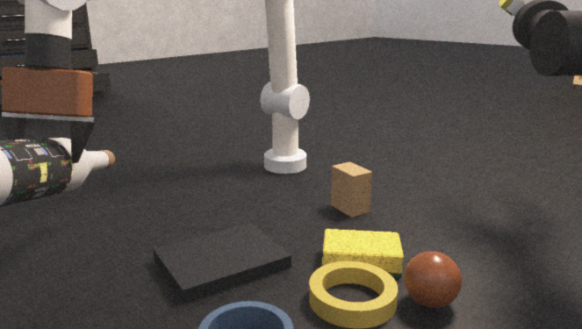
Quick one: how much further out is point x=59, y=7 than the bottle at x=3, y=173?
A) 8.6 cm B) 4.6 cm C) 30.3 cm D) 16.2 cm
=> A) 8.6 cm
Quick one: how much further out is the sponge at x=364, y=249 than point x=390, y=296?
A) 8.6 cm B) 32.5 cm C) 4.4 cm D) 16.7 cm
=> A) 8.6 cm
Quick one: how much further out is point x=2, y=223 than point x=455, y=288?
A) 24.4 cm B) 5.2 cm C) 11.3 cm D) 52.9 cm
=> A) 24.4 cm
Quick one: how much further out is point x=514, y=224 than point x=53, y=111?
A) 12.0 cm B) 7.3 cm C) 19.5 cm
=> C) 19.5 cm
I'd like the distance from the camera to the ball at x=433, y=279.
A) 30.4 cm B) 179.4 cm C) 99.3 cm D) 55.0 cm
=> D) 55.0 cm
